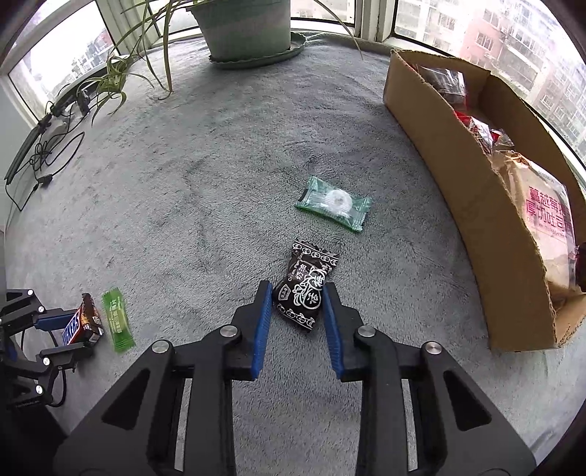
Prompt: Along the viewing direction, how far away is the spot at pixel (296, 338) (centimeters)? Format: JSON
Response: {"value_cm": 11.5}

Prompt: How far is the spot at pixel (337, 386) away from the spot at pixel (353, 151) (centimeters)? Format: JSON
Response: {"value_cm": 16.4}

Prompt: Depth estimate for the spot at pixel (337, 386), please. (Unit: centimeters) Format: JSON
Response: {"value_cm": 10.1}

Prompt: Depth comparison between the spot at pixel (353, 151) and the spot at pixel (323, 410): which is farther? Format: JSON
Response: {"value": "spot at pixel (353, 151)"}

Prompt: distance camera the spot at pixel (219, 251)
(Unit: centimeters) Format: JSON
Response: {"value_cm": 14.0}

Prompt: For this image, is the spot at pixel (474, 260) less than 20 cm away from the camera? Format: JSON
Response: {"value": true}

